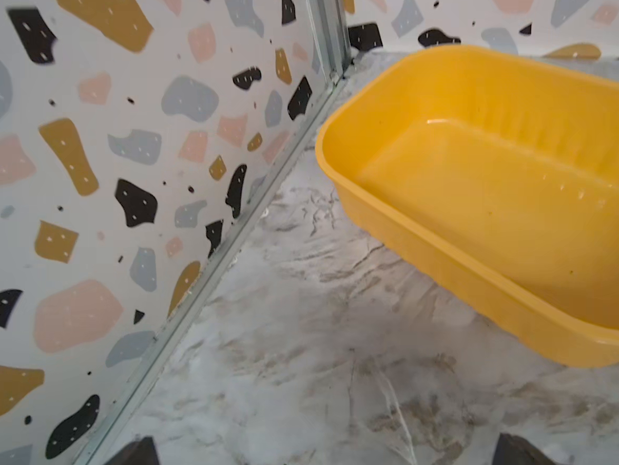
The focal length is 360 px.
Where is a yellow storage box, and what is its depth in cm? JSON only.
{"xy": [539, 212], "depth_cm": 26.4}
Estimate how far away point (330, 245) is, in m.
0.296
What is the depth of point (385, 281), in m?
0.265
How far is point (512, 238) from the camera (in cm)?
25.8
